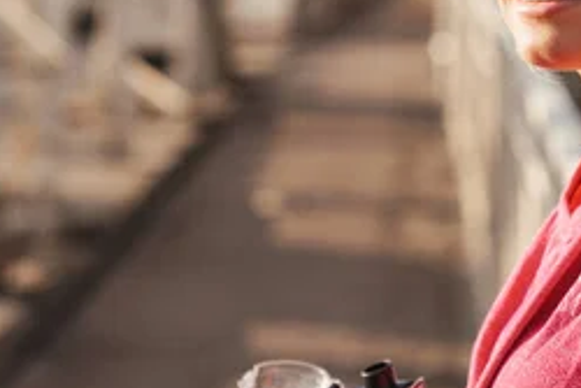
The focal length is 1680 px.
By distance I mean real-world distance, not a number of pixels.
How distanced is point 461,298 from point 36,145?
8.67ft

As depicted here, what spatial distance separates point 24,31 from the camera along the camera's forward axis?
28.3 ft

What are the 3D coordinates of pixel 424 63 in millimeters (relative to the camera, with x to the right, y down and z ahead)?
(1498, -1458, 18890)

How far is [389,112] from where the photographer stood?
1465 cm

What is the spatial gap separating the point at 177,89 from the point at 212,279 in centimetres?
579

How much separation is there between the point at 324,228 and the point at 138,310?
2.00 meters

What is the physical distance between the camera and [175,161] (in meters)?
11.1

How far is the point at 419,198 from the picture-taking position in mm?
10339

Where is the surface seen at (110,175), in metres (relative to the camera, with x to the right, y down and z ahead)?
(-1.11, -0.11, 10.44)

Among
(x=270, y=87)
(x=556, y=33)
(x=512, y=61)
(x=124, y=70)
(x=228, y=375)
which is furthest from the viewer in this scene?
(x=270, y=87)

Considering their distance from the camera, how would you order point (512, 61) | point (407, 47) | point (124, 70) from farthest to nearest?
1. point (407, 47)
2. point (124, 70)
3. point (512, 61)

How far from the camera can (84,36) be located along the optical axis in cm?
2558

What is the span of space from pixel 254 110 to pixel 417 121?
147 cm

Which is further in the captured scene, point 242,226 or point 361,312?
point 242,226

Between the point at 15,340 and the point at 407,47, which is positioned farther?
the point at 407,47

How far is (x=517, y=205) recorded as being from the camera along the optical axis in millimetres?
4746

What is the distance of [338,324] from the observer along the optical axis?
7282 millimetres

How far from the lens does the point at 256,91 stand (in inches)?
622

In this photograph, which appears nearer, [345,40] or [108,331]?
[108,331]

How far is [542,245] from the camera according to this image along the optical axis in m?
1.50

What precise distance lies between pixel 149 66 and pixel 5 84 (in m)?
2.12

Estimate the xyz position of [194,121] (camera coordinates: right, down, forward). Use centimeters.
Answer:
(-74, -55, 1297)

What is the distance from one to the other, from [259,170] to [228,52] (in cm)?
370
